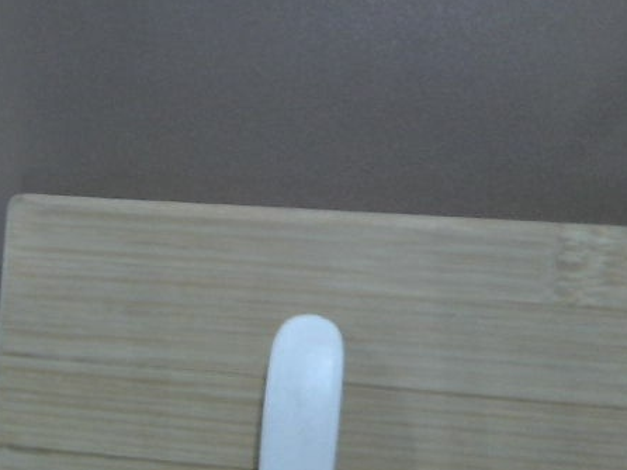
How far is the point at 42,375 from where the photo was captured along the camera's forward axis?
16.2cm

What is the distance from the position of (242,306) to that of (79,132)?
70 mm

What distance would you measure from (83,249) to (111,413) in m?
0.041

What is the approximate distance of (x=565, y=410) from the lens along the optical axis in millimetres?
159

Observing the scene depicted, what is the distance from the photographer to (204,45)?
179 millimetres

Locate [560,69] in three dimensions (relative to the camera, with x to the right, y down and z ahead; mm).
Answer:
(66, -44, 178)

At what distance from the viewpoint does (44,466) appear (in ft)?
0.529

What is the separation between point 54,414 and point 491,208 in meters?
0.125

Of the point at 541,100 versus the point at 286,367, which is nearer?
the point at 286,367

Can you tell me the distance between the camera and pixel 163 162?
0.179m

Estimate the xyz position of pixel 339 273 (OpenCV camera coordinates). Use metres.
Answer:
(0.006, 0.009, 0.161)

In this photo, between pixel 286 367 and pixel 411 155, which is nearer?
pixel 286 367

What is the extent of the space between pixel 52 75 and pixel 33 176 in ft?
0.098

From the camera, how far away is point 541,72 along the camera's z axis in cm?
17.8

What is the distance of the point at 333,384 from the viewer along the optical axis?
152 millimetres

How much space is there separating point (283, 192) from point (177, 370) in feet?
0.179

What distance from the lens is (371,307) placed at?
0.528 ft

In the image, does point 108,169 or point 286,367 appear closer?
point 286,367

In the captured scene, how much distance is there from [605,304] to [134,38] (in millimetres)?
141

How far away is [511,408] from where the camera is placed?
0.160 metres

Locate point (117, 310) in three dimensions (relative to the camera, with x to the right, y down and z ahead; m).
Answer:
(-0.049, 0.019, 0.162)
